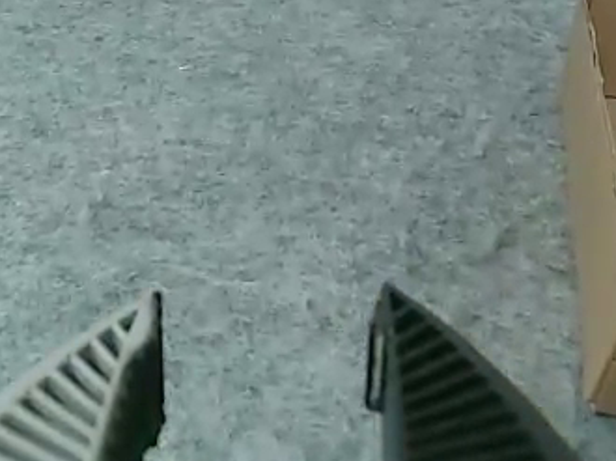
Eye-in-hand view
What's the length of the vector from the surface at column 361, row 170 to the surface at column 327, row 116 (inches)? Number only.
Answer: 1.5
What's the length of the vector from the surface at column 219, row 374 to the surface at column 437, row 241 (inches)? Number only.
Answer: 4.0
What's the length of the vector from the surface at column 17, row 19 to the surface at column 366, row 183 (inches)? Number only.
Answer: 8.4
